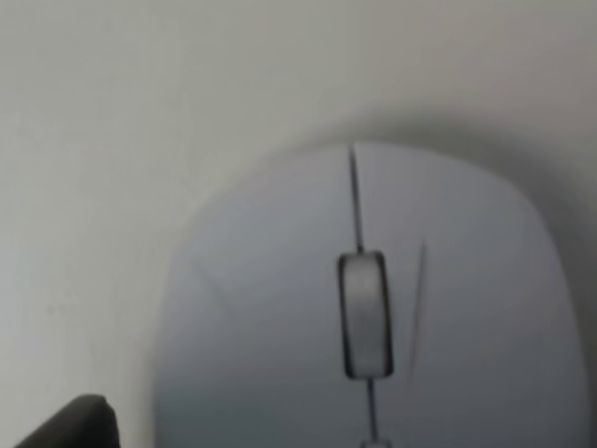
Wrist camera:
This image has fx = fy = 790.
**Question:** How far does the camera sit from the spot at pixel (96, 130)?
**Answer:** ~0.126 m

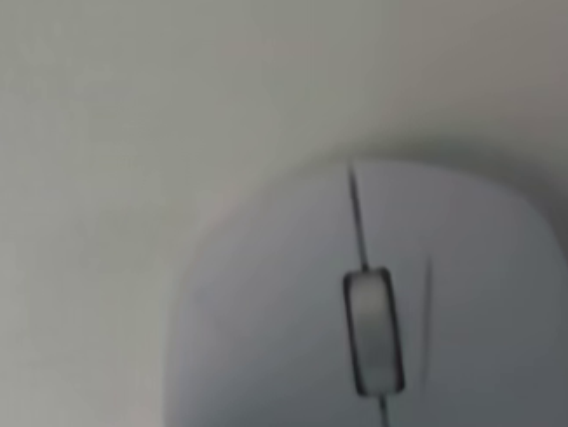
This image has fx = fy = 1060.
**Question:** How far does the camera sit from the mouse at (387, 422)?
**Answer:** ~0.134 m

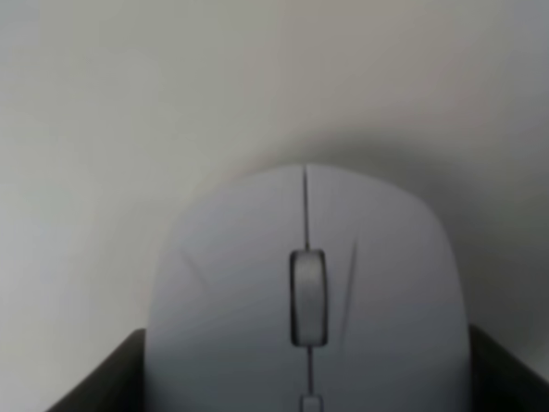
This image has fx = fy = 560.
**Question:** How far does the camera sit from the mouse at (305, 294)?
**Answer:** ~0.093 m

